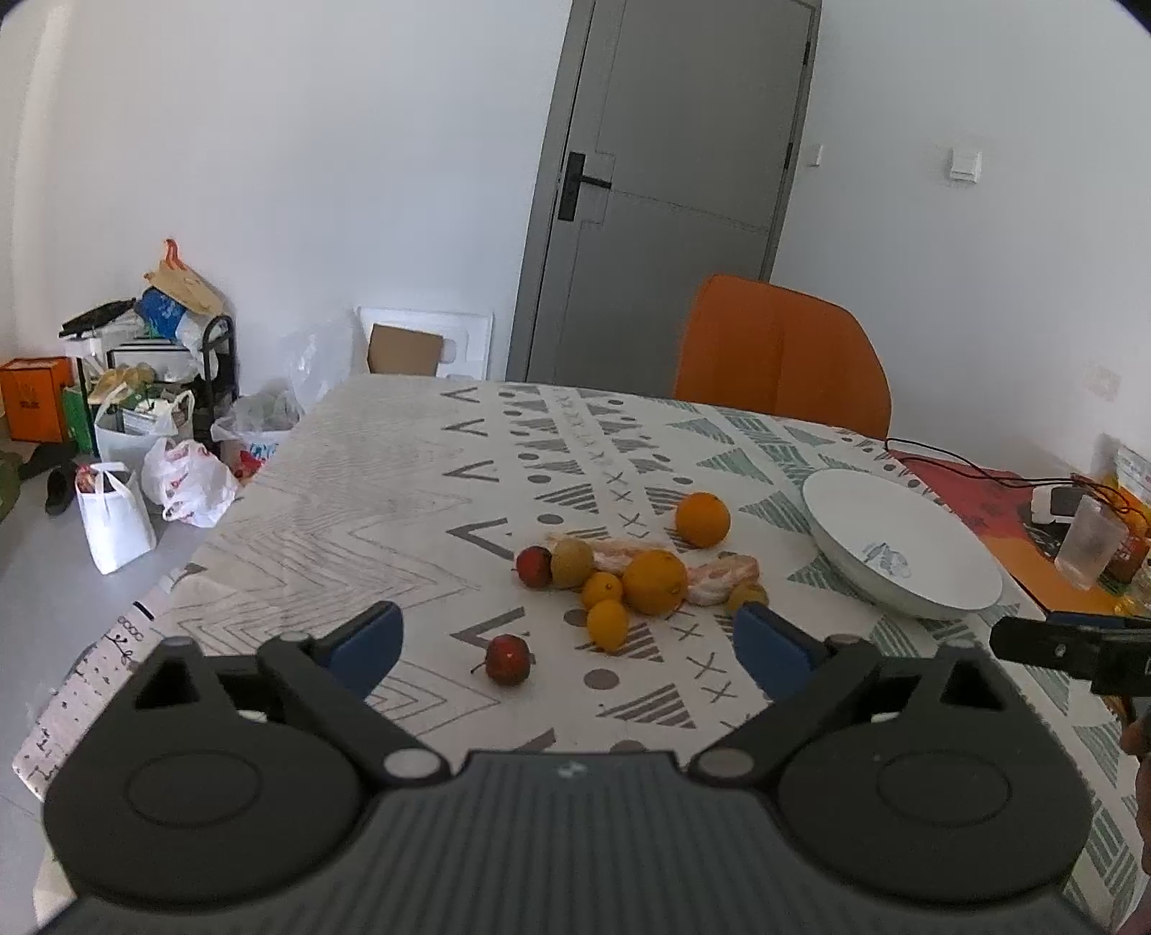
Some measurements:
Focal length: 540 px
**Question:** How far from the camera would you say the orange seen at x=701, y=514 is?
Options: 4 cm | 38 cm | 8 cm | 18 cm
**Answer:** 38 cm

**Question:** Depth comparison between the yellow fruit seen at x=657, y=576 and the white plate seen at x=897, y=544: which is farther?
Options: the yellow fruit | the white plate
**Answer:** the white plate

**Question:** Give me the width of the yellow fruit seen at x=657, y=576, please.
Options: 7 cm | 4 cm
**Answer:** 4 cm

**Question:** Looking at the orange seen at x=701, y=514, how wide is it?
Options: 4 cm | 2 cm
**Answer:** 4 cm

